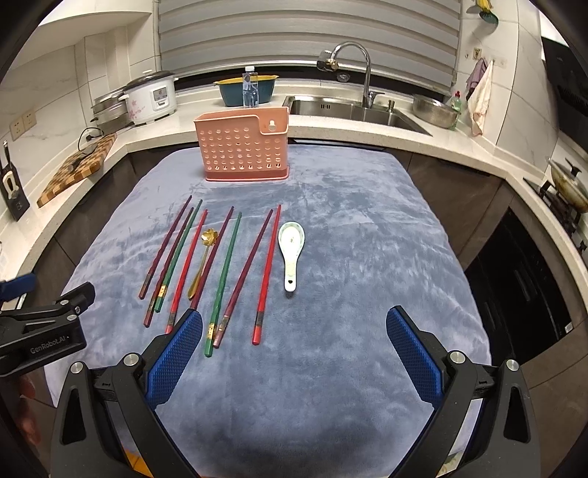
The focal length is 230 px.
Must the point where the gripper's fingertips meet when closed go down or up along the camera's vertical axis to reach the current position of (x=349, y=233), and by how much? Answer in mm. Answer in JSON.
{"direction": "up", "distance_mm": 58}

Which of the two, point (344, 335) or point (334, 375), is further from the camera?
point (344, 335)

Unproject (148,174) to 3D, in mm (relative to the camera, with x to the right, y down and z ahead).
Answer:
(-413, -204, 521)

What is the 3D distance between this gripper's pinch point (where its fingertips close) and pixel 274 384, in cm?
12.6

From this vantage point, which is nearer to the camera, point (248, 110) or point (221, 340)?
point (221, 340)

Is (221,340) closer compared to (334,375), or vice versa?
(334,375)

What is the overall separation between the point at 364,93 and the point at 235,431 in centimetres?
120.4

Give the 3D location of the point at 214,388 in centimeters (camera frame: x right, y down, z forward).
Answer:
(-8.3, 14.6, 19.2)

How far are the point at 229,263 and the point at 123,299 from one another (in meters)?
0.173

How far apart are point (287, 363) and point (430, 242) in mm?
289

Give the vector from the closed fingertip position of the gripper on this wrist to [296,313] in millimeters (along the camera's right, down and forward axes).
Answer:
(0, 40, 128)

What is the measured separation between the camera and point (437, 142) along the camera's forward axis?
62.0 centimetres

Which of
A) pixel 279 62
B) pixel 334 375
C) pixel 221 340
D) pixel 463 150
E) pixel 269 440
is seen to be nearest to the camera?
pixel 269 440

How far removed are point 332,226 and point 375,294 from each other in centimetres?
13.0

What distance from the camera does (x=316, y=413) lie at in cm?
17.9

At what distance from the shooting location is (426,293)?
10.45 inches

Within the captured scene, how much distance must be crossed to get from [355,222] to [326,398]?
10.28 inches

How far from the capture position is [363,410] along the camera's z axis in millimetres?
177

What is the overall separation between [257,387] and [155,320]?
0.155 m

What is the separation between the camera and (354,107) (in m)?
0.937

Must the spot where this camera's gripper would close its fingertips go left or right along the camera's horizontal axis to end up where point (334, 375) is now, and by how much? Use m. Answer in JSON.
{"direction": "right", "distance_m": 0.039}

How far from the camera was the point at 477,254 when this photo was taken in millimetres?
878

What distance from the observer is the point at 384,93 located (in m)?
0.889

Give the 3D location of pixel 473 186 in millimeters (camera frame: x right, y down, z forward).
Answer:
(726, -245, 695)

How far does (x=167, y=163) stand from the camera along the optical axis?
0.550 meters

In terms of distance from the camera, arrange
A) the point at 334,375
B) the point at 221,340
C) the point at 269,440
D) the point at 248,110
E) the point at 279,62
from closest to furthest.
1. the point at 269,440
2. the point at 334,375
3. the point at 221,340
4. the point at 248,110
5. the point at 279,62

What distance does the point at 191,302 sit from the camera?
0.256 m
